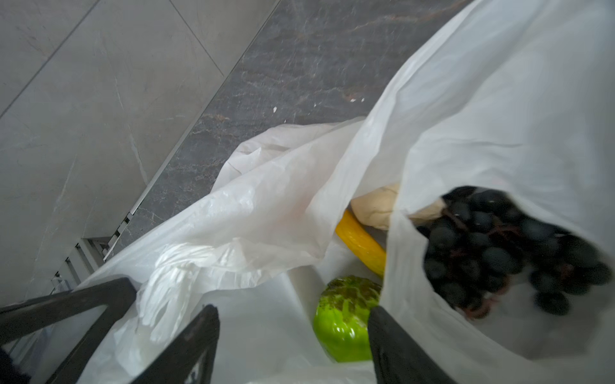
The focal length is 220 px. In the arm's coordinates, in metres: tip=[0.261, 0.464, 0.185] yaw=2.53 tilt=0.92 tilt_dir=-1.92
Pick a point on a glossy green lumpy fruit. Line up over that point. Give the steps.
Glossy green lumpy fruit: pixel (351, 295)
Where the gripper would land: (333, 301)
Error right in the image ≈ 0.015 m
Error up in the image ≈ 0.005 m
Image right, in the arm's axes = (cos(yaw), sin(yaw)) = (cos(2.53), sin(2.53)) = (-0.819, 0.574)
Image up, in the arm's axes = (-sin(yaw), cos(yaw)) = (-0.574, -0.819)
Move = error right × image right + error up × image up = 0.015 × (-0.819, 0.574) + 0.005 × (-0.574, -0.819) = (-0.015, 0.005) m
Goal = tip + move = (0.261, 0.464) + (-0.015, 0.005) = (0.246, 0.469) m
Length of the move = √((-0.015)² + 0.005²) = 0.016 m
Lined up already (within 0.02 m)? 0.016 < 0.02, so yes
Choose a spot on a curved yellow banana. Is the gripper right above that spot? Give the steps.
Curved yellow banana: pixel (366, 248)
Where the gripper would land: (333, 301)
Error right in the image ≈ 0.033 m
Error up in the image ≈ 0.043 m
Image right, in the arm's axes = (cos(yaw), sin(yaw)) = (cos(2.53), sin(2.53)) = (-0.819, 0.574)
Image up, in the arm's axes = (-sin(yaw), cos(yaw)) = (-0.574, -0.819)
Move = error right × image right + error up × image up = 0.033 × (-0.819, 0.574) + 0.043 × (-0.574, -0.819) = (-0.052, -0.016) m
Goal = tip + move = (0.261, 0.464) + (-0.052, -0.016) = (0.209, 0.448) m
Length of the move = √((-0.052)² + (-0.016)²) = 0.054 m
Lined up (within 0.02 m)? 0.054 ≥ 0.02, so no
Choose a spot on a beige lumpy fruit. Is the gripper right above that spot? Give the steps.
Beige lumpy fruit: pixel (372, 205)
Where the gripper would land: (333, 301)
Error right in the image ≈ 0.044 m
Error up in the image ≈ 0.080 m
Image right, in the arm's axes = (cos(yaw), sin(yaw)) = (cos(2.53), sin(2.53)) = (-0.819, 0.574)
Image up, in the arm's axes = (-sin(yaw), cos(yaw)) = (-0.574, -0.819)
Move = error right × image right + error up × image up = 0.044 × (-0.819, 0.574) + 0.080 × (-0.574, -0.819) = (-0.082, -0.040) m
Goal = tip + move = (0.261, 0.464) + (-0.082, -0.040) = (0.179, 0.424) m
Length of the move = √((-0.082)² + (-0.040)²) = 0.091 m
Lined up (within 0.02 m)? 0.091 ≥ 0.02, so no
